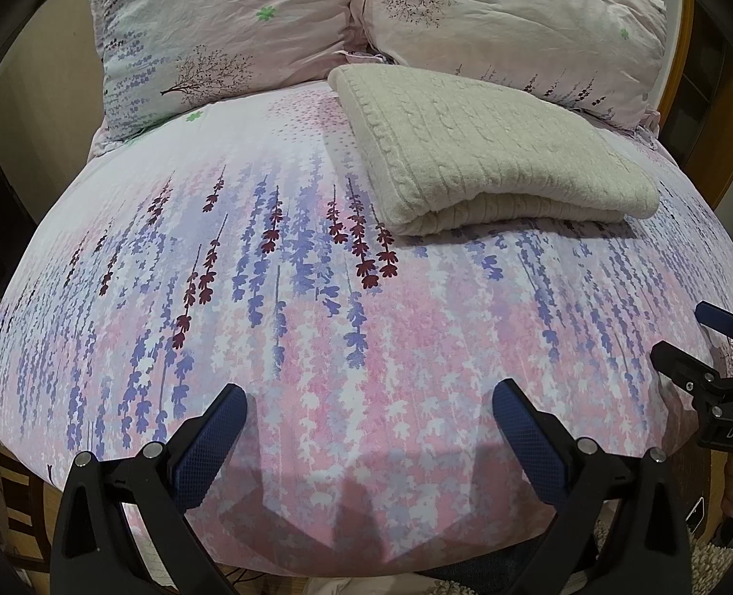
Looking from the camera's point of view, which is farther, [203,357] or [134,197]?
[134,197]

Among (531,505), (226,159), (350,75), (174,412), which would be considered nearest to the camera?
(531,505)

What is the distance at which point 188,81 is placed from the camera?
10.45 inches

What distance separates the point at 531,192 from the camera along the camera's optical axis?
0.455 ft

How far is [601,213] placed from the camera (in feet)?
0.526

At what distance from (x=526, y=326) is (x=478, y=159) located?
3.33 inches

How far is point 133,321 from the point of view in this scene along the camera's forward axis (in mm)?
132

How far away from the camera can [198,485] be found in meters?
0.064

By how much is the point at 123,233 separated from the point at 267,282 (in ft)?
0.504

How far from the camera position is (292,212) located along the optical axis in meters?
0.174

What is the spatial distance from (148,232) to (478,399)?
0.233 meters

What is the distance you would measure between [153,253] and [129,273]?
0.075ft

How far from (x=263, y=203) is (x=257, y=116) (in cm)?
17.4

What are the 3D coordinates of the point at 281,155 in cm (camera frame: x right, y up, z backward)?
(-6.9, 11.6, -21.5)

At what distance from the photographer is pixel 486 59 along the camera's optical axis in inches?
10.91

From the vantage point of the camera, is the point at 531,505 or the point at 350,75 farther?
the point at 350,75

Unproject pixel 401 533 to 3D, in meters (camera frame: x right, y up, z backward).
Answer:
(0.013, -0.088, -0.083)

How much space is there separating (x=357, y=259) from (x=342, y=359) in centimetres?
5.4

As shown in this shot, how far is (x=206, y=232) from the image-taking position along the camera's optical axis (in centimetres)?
16.7

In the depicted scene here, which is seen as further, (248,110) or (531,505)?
(248,110)

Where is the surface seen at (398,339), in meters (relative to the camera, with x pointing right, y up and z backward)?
(0.014, -0.018, -0.127)

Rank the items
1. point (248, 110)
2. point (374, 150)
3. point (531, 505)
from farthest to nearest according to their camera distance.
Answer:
point (248, 110), point (374, 150), point (531, 505)

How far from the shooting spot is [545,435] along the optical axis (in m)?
0.068
